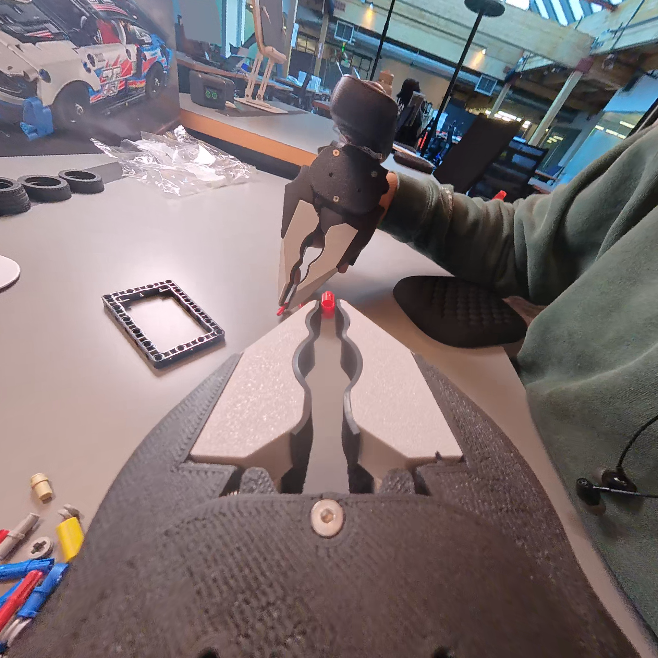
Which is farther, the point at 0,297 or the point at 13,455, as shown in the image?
the point at 0,297

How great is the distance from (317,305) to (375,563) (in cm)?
9.5

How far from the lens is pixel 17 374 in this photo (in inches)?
6.68

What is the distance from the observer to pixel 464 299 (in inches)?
14.45

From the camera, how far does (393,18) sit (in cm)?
451.5

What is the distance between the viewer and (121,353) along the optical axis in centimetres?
19.9

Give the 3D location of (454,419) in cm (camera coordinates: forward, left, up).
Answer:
(7.3, -3.3, -2.4)

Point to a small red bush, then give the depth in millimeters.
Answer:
[327,302], 144 millimeters

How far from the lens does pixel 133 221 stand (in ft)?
1.090

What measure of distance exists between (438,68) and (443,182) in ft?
17.659

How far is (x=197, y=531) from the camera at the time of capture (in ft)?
0.158

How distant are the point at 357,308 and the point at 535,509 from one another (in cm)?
27.5

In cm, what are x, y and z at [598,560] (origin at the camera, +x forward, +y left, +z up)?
(18.0, -17.6, -15.1)

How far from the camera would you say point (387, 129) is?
18.4 cm

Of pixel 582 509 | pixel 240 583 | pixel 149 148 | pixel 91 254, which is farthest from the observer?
pixel 149 148

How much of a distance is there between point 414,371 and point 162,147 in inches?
23.94

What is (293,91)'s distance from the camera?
450.2cm
